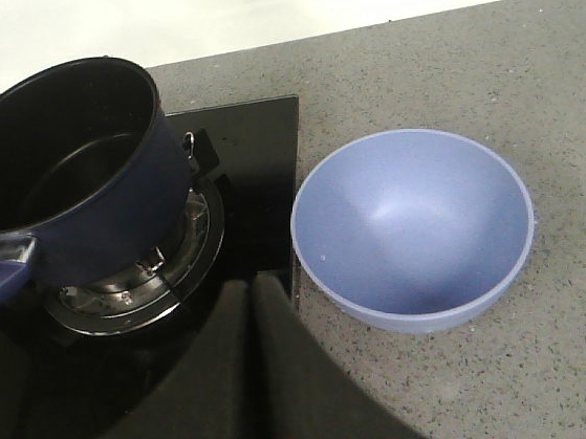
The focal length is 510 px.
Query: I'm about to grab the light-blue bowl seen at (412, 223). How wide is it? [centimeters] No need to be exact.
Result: 15
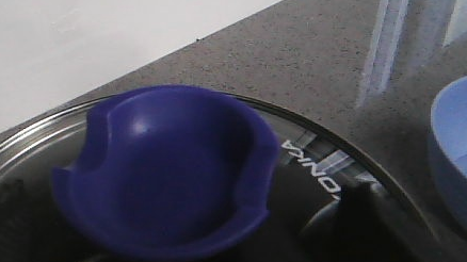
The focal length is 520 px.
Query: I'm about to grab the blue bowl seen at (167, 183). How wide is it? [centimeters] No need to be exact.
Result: 5
